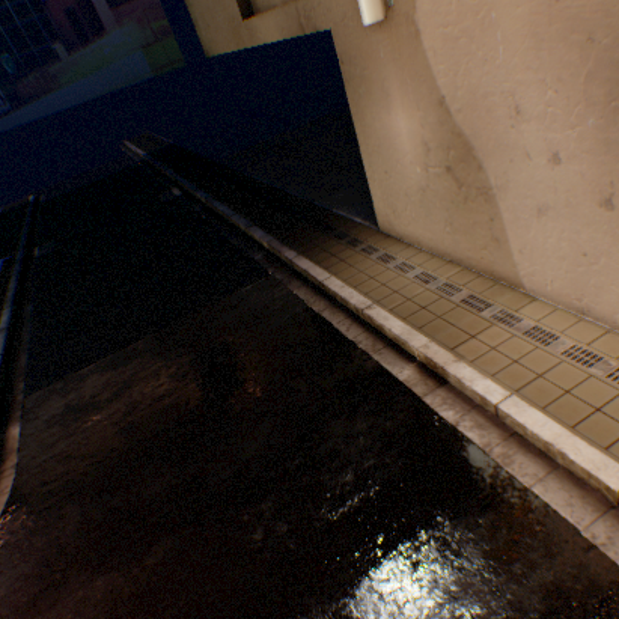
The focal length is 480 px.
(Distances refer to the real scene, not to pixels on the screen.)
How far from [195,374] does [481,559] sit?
500 centimetres

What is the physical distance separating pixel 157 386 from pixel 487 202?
5.41 metres

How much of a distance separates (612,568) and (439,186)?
16.9 ft

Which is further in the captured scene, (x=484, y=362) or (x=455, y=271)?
(x=455, y=271)

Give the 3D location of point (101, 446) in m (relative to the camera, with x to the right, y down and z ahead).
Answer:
(-2.83, 1.92, 6.63)

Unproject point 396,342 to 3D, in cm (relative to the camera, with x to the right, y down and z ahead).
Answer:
(119, 48, 640)

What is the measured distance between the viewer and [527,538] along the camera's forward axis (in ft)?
12.2

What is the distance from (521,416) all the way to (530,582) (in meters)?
1.56

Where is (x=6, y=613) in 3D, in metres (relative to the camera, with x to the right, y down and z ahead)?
(-3.05, 3.09, 4.76)

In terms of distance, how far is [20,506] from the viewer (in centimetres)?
610

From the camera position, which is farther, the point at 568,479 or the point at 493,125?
the point at 493,125

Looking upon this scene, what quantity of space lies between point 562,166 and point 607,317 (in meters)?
1.70

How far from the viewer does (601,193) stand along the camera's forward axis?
4585 mm

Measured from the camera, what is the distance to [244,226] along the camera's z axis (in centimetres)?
1186

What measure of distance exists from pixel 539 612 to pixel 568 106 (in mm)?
4337

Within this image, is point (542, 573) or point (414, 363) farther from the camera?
point (414, 363)

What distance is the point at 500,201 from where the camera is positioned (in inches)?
232

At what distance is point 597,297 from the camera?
16.9ft

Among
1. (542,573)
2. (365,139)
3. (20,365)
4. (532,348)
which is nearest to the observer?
(542,573)

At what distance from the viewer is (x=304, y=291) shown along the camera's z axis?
856 cm

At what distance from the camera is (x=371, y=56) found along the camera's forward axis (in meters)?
7.04

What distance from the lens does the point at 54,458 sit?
673 centimetres

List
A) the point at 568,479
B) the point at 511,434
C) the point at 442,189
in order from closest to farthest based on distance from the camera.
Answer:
the point at 568,479 → the point at 511,434 → the point at 442,189
